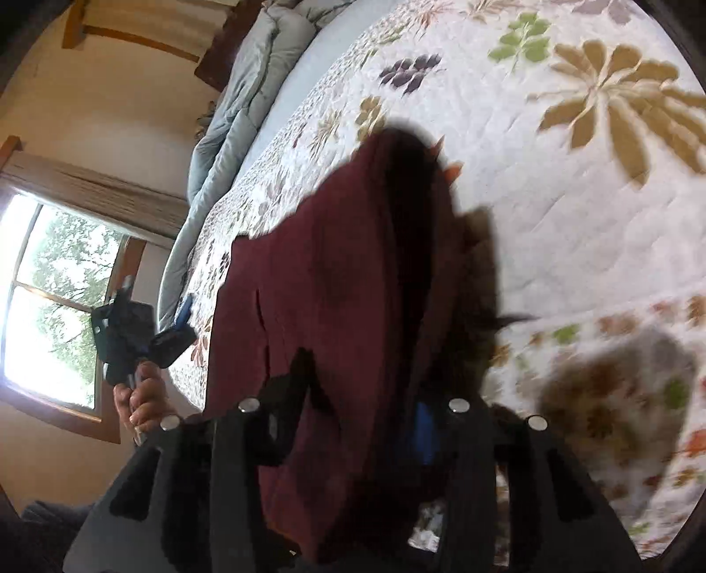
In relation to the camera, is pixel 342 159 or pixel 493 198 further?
pixel 342 159

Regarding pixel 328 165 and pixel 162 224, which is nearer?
pixel 328 165

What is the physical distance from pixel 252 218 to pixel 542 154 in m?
0.522

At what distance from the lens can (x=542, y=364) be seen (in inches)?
3.40

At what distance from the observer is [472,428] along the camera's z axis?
6.4 centimetres

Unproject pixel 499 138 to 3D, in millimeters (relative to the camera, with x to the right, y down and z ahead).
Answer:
(80, -85, 117)

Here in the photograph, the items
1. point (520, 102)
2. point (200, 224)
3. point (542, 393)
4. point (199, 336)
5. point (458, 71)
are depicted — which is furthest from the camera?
point (200, 224)

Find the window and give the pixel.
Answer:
(57, 309)

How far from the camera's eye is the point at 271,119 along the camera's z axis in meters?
0.793

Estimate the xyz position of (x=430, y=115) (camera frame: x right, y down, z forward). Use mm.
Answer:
(54, -127, 161)

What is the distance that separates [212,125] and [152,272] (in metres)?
1.073

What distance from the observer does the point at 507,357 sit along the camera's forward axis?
0.328ft

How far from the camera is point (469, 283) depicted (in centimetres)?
12.1

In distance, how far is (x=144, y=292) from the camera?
4.573 ft

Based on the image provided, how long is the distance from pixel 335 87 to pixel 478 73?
0.302 meters

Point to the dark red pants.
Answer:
(343,273)

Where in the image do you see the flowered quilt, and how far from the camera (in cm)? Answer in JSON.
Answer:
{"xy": [574, 211], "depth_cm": 8.4}

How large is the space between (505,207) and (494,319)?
0.054 meters

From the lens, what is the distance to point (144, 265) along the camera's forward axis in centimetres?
142.2

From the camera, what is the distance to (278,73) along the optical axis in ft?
2.769
